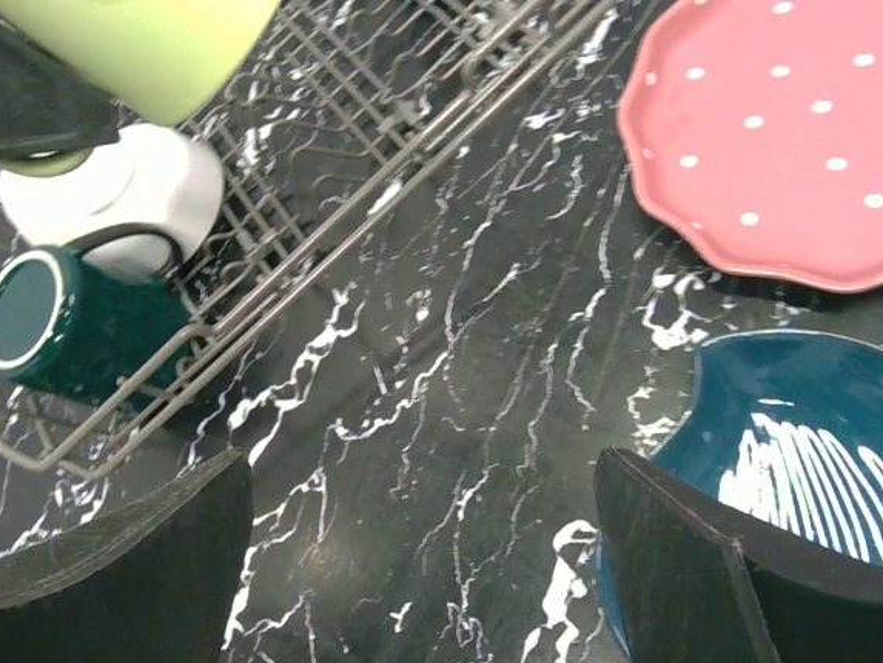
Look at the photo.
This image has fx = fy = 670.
In a selfie-style mirrored version of this photo, is the dark green cup seen at (76, 324) on the left side? -> No.
To centre the mug seen at (148, 178) by trimming the frame, which side should I trim, right or left? -> Right.
